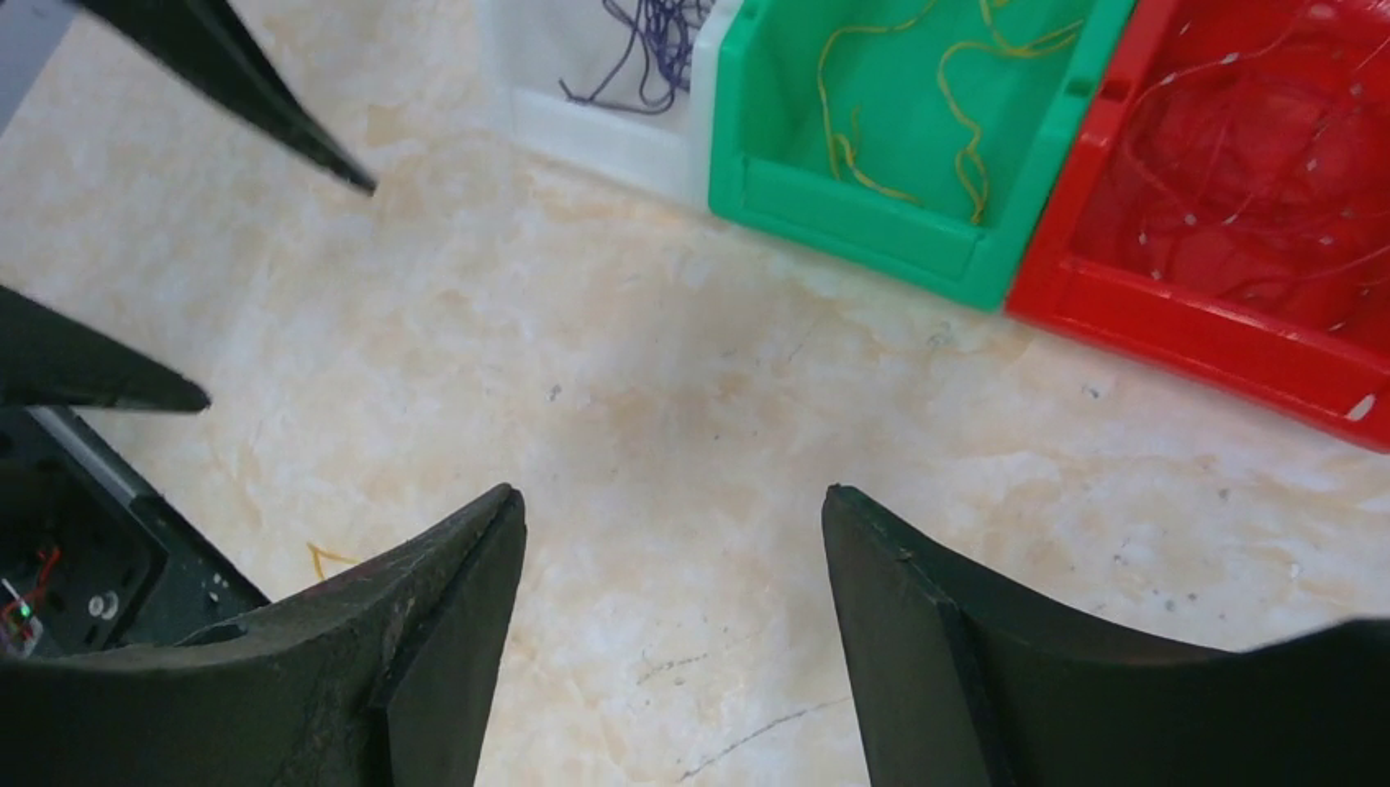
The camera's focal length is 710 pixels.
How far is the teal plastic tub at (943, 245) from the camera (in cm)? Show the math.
Actual size: about 11.9 cm
Edges: (727, 37), (1064, 157)
Size in the image = sqrt((1064 - 727)^2 + (157 - 37)^2) = 358 px
Depth = focal length * actual size / size in the image = 710 * 11.9 / 358 = 23.6 cm
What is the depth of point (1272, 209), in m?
0.26
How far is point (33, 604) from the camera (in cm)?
38.1
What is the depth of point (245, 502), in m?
0.37
